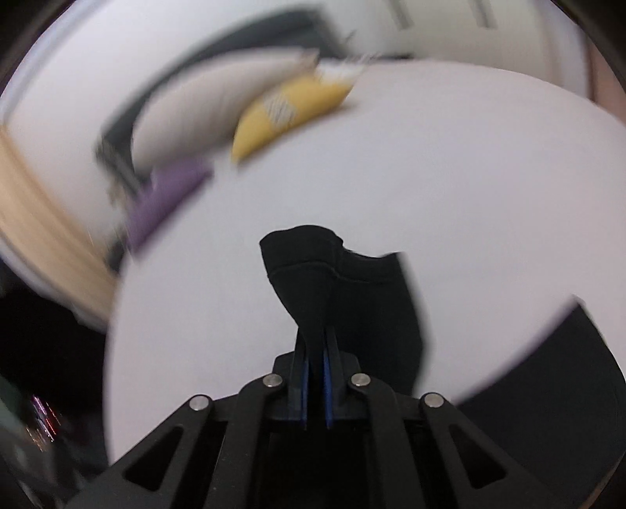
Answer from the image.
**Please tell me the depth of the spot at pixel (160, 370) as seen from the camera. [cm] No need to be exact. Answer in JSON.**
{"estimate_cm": 32}

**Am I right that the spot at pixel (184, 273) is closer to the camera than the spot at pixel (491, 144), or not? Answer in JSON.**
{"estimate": false}

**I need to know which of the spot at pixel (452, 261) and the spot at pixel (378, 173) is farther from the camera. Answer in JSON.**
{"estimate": "spot at pixel (378, 173)"}

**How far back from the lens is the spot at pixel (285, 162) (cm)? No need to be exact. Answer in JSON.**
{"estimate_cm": 53}

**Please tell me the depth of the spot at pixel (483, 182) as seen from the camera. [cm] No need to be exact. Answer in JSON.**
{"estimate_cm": 25}

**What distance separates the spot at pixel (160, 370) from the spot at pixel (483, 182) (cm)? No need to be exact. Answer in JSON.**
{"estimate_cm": 57}

